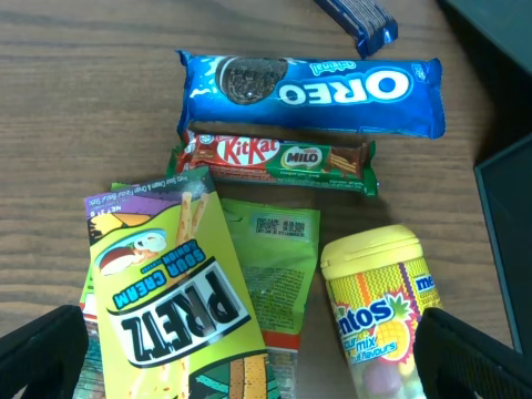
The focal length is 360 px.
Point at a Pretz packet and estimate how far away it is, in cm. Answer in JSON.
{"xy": [182, 344], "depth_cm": 17.9}
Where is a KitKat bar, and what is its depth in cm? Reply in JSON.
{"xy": [248, 160], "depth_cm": 23.5}
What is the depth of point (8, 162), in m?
0.252
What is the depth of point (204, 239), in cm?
20.6
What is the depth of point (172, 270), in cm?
19.7
